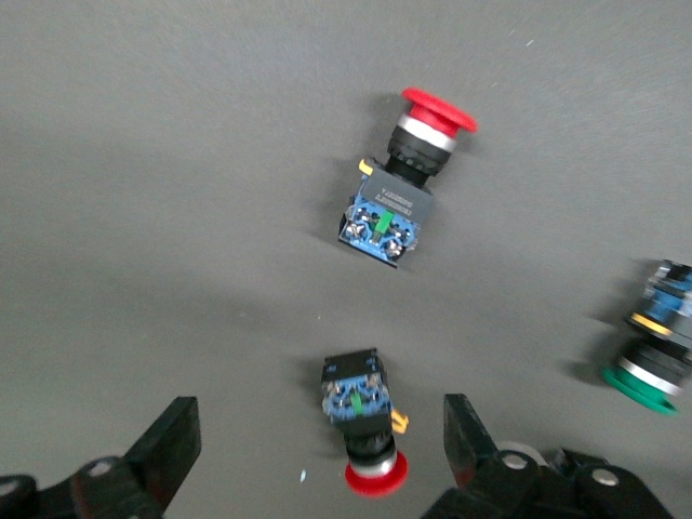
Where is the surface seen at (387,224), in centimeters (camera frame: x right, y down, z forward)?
(1.8, -1.9, 20.0)

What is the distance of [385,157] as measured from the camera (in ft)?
0.71

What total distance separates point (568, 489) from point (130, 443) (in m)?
0.27

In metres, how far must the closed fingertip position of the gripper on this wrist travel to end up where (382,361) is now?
0.09

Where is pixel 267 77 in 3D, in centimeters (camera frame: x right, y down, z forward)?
(-4.0, -9.2, 20.5)

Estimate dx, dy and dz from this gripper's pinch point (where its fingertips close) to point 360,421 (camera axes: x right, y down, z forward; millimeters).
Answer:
(16, 22, 60)

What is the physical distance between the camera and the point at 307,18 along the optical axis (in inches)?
7.78

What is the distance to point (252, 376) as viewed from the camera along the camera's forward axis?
25.4 centimetres

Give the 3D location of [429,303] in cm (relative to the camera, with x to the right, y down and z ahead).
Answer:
(4.6, 2.2, 24.0)

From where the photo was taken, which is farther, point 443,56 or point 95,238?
point 95,238

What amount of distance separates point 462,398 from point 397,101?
0.14m

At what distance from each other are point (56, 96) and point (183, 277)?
0.11m

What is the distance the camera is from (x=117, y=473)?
103mm

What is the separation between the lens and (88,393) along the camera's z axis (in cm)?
25.8

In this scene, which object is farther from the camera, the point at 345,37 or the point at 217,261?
the point at 217,261

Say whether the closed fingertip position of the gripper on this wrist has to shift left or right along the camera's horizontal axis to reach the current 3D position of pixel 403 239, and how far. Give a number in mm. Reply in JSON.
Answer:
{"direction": "right", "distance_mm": 37}

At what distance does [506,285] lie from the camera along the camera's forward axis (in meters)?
0.24

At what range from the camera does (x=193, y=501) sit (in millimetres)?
283

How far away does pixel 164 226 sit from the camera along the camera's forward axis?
22.7 cm

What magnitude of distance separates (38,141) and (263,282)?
0.447 feet

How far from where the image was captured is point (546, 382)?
254 millimetres

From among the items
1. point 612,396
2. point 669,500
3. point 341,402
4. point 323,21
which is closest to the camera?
point 323,21

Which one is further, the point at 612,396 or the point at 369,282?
the point at 612,396

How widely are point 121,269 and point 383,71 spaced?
6.98 inches

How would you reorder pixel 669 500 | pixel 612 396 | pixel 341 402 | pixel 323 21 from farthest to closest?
pixel 669 500 > pixel 612 396 > pixel 341 402 > pixel 323 21

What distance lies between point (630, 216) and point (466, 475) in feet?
0.59

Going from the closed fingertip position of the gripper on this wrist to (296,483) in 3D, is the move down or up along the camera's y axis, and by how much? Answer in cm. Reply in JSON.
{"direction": "down", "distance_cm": 8.4}
